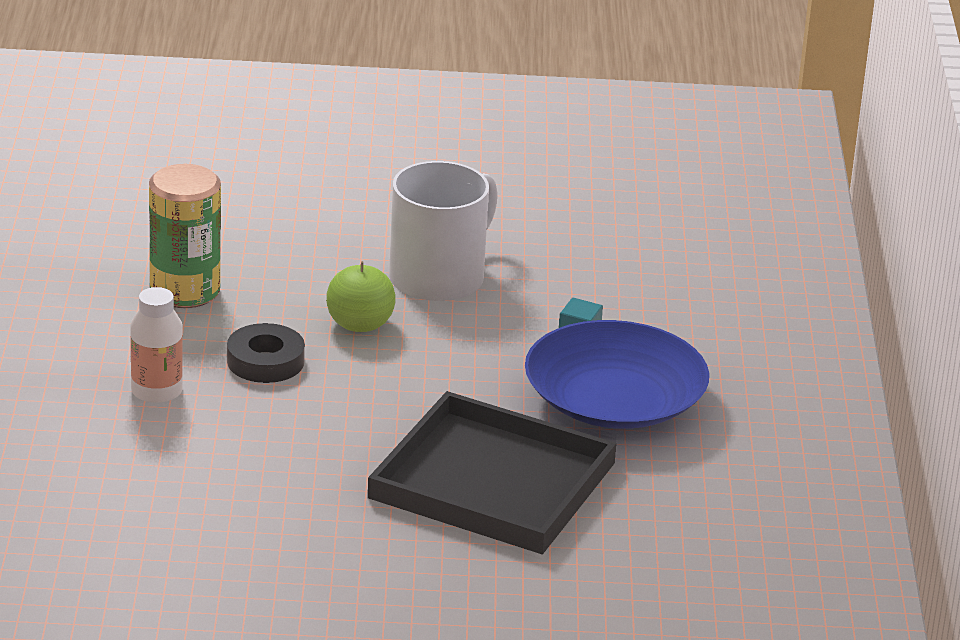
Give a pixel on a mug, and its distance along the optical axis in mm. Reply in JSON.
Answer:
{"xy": [440, 229], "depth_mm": 2877}

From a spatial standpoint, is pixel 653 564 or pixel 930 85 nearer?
pixel 653 564

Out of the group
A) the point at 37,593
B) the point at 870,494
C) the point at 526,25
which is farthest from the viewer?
the point at 526,25

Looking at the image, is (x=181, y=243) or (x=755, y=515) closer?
(x=755, y=515)

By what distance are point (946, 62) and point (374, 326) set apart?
57.4 centimetres

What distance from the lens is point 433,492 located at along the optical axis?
265.1cm

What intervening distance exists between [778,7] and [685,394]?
243.0 cm

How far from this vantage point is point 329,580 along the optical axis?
254.4 cm

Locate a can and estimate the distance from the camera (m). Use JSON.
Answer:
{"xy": [185, 233], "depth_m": 2.838}

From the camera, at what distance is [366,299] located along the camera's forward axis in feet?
9.28

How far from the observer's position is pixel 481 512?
102.29 inches

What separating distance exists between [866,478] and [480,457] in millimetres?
338

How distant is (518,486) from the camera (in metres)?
2.67

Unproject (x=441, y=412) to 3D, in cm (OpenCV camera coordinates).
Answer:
(-3.4, 8.2, 273.8)

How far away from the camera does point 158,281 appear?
2.88 m

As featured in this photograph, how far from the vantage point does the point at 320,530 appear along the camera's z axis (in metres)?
2.60

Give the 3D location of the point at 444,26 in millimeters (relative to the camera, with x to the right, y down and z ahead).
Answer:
(-57, -474, 4998)

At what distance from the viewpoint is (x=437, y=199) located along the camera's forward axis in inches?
116.57

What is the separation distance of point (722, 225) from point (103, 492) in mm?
747
